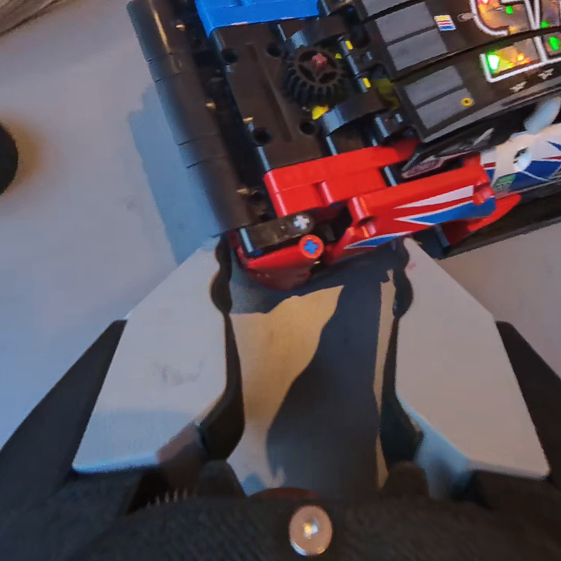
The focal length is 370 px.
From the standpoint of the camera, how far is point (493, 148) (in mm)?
125

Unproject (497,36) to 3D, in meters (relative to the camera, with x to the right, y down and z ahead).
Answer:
(0.073, -0.082, 0.116)

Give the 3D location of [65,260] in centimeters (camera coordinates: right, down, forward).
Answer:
(-8.1, -0.8, 15.0)

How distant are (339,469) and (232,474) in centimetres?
9.7

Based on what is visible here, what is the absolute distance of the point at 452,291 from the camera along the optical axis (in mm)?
96

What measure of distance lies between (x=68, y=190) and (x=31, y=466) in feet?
0.399

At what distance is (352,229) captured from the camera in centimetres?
11.9

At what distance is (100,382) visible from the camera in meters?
0.079

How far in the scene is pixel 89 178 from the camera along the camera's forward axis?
0.160 meters

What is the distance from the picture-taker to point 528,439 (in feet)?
0.202

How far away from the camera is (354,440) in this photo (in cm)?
14.5

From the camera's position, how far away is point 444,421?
0.066 meters

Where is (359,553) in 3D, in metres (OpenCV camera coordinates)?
(0.011, 0.035, 0.048)

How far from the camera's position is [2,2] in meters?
0.162
